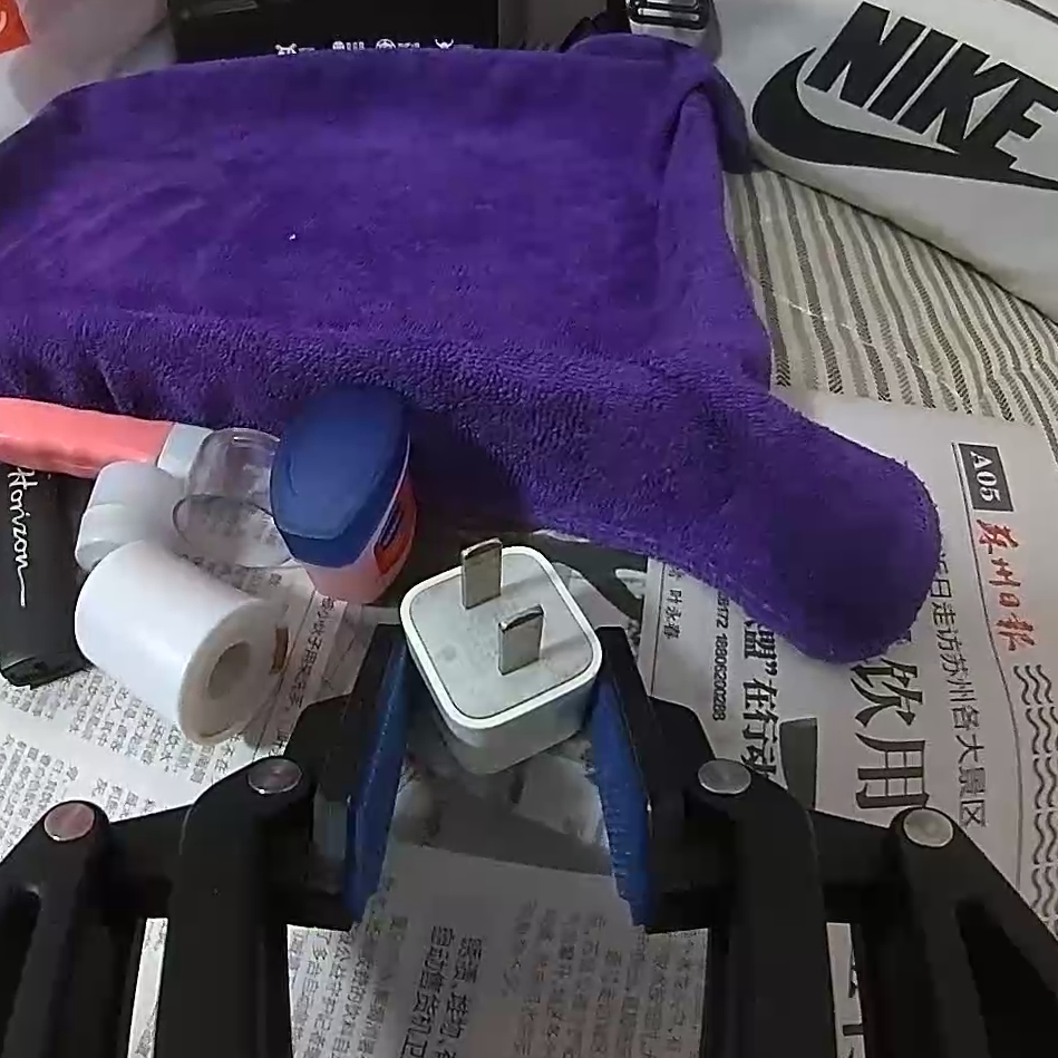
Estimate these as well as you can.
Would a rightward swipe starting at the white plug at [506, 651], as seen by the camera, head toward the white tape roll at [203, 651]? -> no
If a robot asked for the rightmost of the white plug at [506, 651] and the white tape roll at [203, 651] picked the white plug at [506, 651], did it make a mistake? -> no
